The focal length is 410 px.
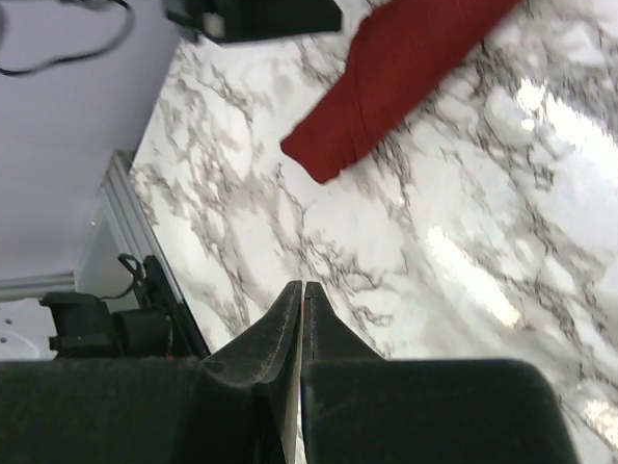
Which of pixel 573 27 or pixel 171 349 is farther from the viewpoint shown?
pixel 171 349

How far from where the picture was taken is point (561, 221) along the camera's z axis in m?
0.22

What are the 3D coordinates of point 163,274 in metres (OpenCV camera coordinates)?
(-0.187, 0.054, 0.528)

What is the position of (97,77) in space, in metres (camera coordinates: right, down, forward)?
(-0.271, -0.197, 0.528)

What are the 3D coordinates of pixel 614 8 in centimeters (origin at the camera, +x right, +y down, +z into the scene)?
(15.5, -11.3, 20.2)

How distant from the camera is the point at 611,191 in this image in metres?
0.20

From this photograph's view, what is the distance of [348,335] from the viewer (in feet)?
0.31

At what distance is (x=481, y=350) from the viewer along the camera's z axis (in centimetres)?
24.9

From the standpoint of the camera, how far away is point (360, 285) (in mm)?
312

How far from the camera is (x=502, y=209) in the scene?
0.24m

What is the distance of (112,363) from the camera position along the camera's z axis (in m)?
0.04

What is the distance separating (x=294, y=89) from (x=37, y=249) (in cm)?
57.2

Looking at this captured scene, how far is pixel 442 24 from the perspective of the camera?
23.8 centimetres

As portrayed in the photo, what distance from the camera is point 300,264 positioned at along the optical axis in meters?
0.36

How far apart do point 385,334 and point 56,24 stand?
19.13 inches

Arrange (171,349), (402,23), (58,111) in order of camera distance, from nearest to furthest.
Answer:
(402,23) → (171,349) → (58,111)

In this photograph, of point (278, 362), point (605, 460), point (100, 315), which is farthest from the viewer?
point (100, 315)

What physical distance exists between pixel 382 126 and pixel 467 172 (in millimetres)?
65

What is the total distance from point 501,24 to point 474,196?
0.338 ft

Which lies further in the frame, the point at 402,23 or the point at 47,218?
the point at 47,218

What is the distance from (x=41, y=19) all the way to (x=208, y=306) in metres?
0.36

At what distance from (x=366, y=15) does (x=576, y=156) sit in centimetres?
18.5

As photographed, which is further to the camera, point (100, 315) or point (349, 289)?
point (100, 315)
